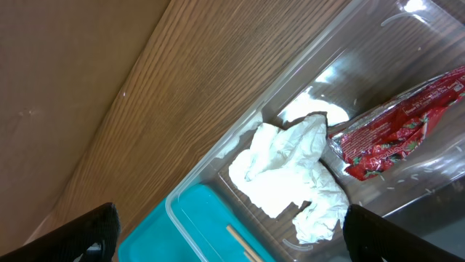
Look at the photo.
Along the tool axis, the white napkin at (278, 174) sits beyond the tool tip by 0.14 metres.
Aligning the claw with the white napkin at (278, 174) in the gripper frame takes 0.05 metres to the right and 0.08 metres down.
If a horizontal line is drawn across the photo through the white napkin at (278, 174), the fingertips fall below it.
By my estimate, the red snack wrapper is 0.21 metres from the camera.
